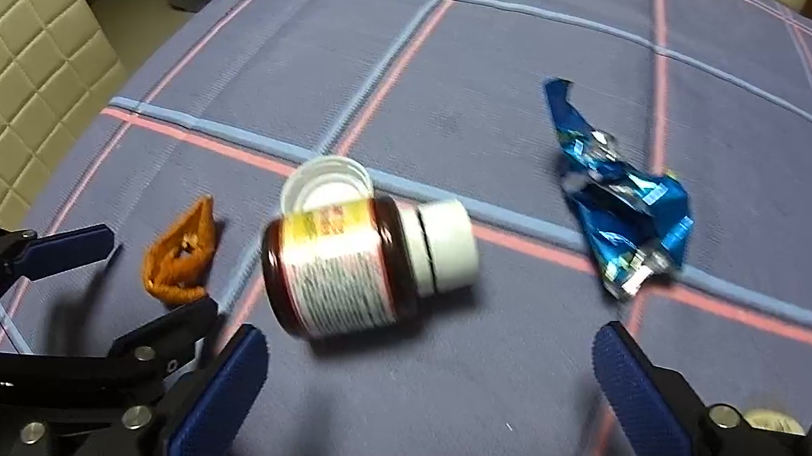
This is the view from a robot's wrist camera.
Measured across, the white bottle cap at (440, 240) comes to 0.9in.
In this image, the depth of the white bottle cap at (440, 240) is roughly 5.3in.
